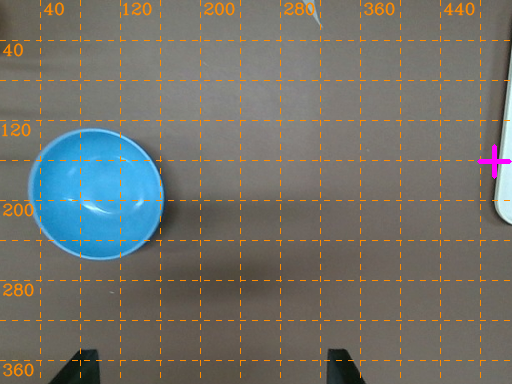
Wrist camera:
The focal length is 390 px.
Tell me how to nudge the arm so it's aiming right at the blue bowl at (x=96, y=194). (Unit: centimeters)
14.9 centimetres left; 5.7 centimetres up
